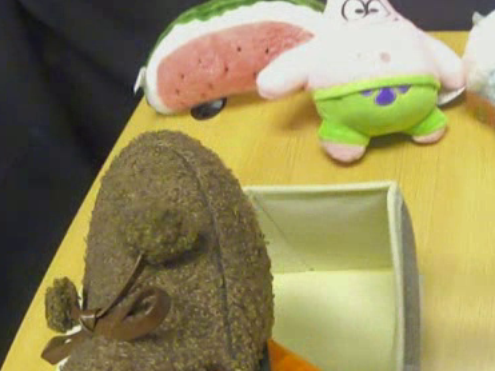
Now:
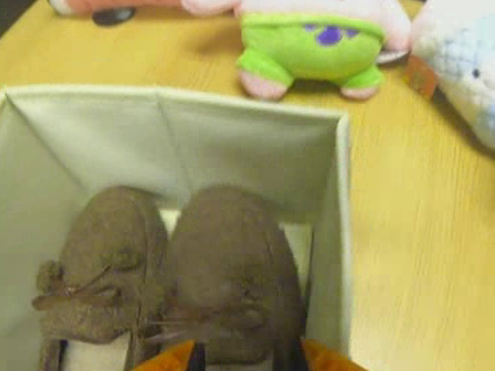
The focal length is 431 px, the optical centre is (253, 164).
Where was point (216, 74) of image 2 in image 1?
[304, 146]
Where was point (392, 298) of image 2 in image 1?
[486, 316]
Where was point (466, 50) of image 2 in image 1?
out of view
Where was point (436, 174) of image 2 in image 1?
out of view
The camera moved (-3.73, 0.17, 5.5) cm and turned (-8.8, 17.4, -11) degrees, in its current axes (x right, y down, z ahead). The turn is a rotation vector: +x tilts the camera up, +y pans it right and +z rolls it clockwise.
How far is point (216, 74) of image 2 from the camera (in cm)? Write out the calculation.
Match in image 1: (304, 146)
Lens distortion: too large to triangulate
Depth ≈ 42.8 cm
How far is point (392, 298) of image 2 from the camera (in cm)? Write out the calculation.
Match in image 1: (486, 316)
Lens distortion: too large to triangulate
Depth ≈ 28.9 cm
